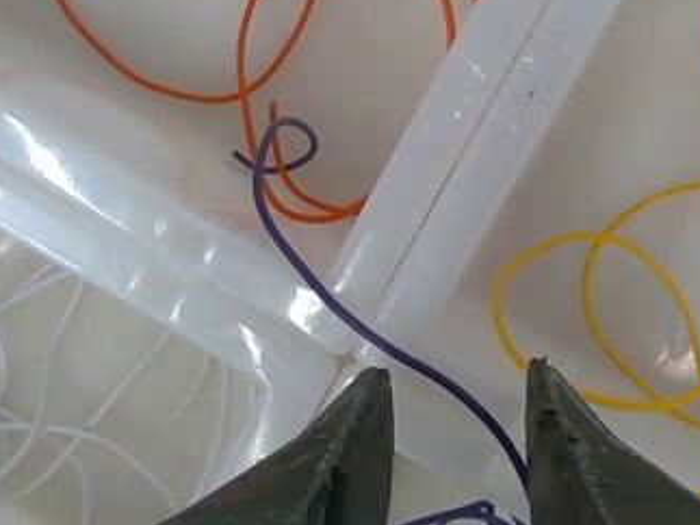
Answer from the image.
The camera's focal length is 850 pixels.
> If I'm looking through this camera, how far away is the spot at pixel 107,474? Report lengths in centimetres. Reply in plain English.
The depth is 24.8 centimeters.
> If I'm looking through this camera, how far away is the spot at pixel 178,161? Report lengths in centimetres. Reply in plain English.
The depth is 21.1 centimeters.
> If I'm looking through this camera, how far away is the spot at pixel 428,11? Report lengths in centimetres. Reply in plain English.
The depth is 22.0 centimeters.
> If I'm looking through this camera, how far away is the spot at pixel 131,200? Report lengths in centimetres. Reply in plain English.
The depth is 16.0 centimeters.
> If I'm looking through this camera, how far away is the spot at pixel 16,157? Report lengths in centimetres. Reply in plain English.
The depth is 16.4 centimeters.
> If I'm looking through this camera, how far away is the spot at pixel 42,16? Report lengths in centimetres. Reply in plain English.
The depth is 24.3 centimeters.
